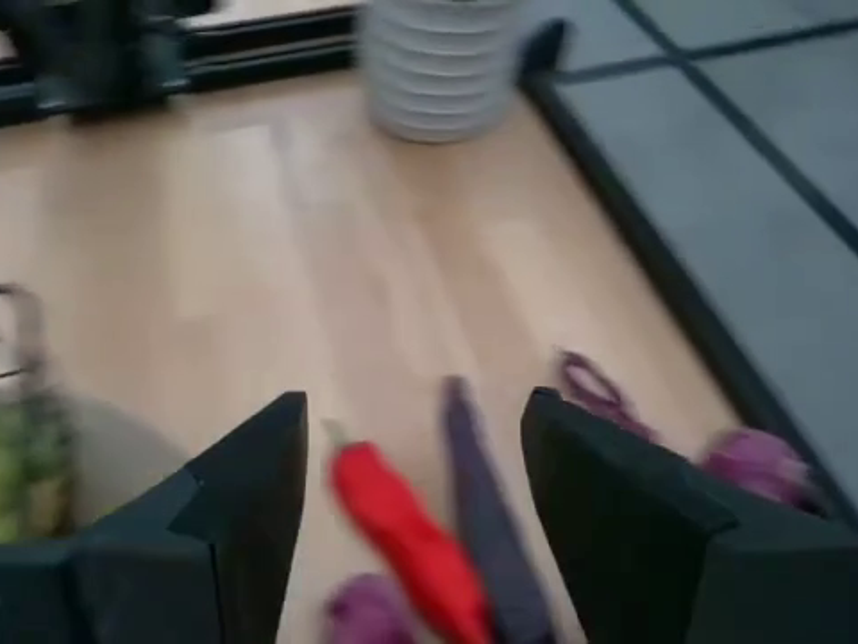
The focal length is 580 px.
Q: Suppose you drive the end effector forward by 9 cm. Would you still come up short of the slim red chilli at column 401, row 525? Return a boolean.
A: true
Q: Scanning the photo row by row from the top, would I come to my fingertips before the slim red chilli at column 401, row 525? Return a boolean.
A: true
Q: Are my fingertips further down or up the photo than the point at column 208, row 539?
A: up
